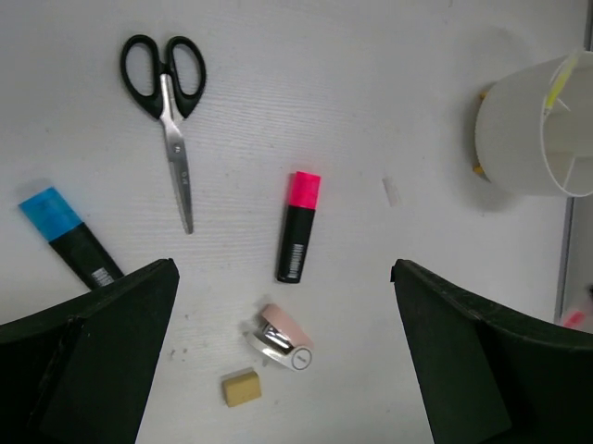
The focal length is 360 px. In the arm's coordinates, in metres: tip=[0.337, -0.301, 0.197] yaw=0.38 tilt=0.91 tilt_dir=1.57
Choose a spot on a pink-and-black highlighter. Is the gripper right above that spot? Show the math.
Pink-and-black highlighter: pixel (303, 193)
Going straight down, the gripper lands at: (201, 233)
Offset right in the image: about 0.089 m
Offset up in the image: about 0.033 m
Image right, in the arm's axes = (cos(yaw), sin(yaw)) = (cos(0.38), sin(0.38)) = (0.929, 0.371)
Image up, in the arm's axes = (-sin(yaw), cos(yaw)) = (-0.371, 0.929)
Move = offset right * image right + offset up * image up = 0.089 * (0.929, 0.371) + 0.033 * (-0.371, 0.929) = (0.070, 0.064) m
Target = tip + move = (0.337, -0.301) + (0.070, 0.064) = (0.407, -0.237) m
Distance to move = sqrt(0.070^2 + 0.064^2) = 0.095 m
Lined up (within 0.02 m)? 0.095 >= 0.02, so no
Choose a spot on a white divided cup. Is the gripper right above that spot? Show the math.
White divided cup: pixel (532, 153)
Going straight down, the gripper lands at: (201, 233)
Offset right in the image: about 0.308 m
Offset up in the image: about 0.074 m
Image right, in the arm's axes = (cos(yaw), sin(yaw)) = (cos(0.38), sin(0.38)) = (0.929, 0.371)
Image up, in the arm's axes = (-sin(yaw), cos(yaw)) = (-0.371, 0.929)
Move = offset right * image right + offset up * image up = 0.308 * (0.929, 0.371) + 0.074 * (-0.371, 0.929) = (0.259, 0.183) m
Target = tip + move = (0.337, -0.301) + (0.259, 0.183) = (0.596, -0.118) m
Distance to move = sqrt(0.259^2 + 0.183^2) = 0.317 m
Lined up (within 0.02 m)? 0.317 >= 0.02, so no
